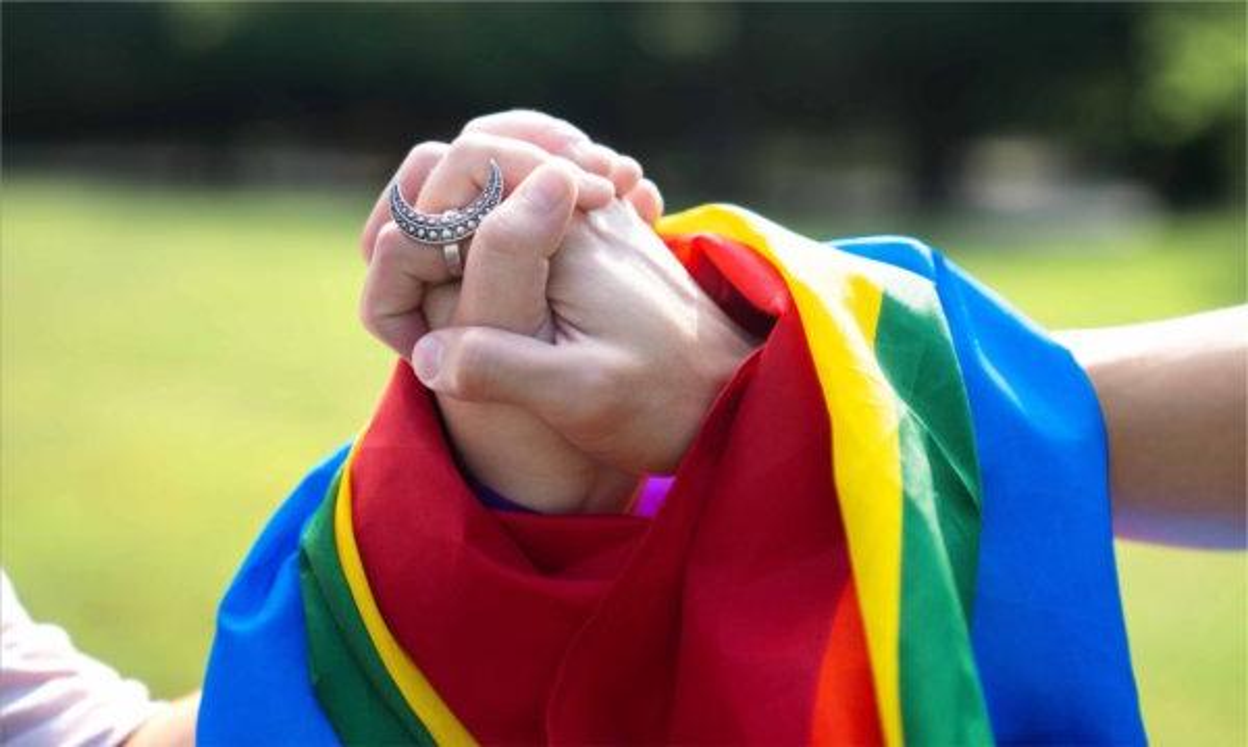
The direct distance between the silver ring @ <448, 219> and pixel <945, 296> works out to 0.12 m.
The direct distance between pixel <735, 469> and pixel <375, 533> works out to 0.08 m.
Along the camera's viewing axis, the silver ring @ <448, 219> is 0.60 m out.
